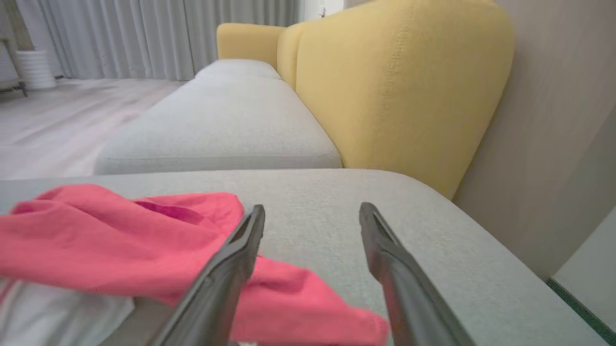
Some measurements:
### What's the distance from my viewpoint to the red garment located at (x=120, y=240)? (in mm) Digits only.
145

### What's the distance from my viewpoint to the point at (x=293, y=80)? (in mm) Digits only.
1469

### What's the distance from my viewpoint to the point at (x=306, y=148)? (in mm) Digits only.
560

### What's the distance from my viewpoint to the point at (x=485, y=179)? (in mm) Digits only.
566

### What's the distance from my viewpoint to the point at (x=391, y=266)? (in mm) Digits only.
75

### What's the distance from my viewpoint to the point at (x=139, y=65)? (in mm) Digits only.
2910

